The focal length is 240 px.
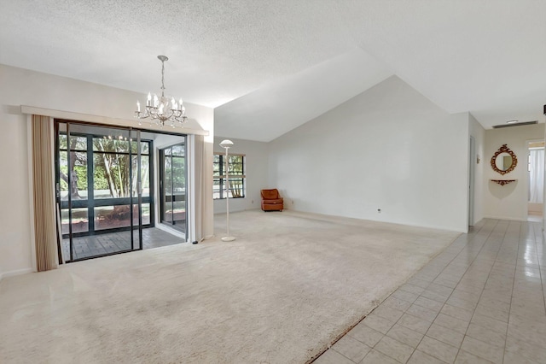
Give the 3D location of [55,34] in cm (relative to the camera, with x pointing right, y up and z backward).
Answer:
(-226, 153, -255)

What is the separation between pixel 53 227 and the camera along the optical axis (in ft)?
11.5

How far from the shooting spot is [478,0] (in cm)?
224

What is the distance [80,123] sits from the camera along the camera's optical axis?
3.74 metres

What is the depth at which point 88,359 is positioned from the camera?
178 cm

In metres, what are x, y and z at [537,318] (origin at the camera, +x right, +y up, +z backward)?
(2.45, -1.26, -2.28)

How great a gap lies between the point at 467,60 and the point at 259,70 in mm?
2821

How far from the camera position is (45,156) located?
3.45 metres

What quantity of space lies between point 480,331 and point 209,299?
2.52 meters

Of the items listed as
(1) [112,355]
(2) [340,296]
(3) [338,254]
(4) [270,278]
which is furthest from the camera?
(3) [338,254]

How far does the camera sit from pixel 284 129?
913 cm

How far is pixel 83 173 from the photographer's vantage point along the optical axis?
14.1ft

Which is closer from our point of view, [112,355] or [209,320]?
[112,355]

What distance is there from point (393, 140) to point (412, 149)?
0.56 m

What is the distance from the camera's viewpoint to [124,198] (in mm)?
4578

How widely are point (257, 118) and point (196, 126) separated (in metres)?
3.18

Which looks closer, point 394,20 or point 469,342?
point 469,342

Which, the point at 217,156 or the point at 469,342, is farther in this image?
the point at 217,156

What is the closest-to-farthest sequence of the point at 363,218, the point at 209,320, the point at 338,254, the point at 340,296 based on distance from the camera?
the point at 209,320, the point at 340,296, the point at 338,254, the point at 363,218

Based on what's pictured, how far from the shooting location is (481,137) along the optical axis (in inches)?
277

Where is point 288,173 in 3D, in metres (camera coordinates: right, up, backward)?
(0.61, 0.31, -9.51)

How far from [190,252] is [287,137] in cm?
631

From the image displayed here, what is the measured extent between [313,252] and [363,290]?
56.1 inches
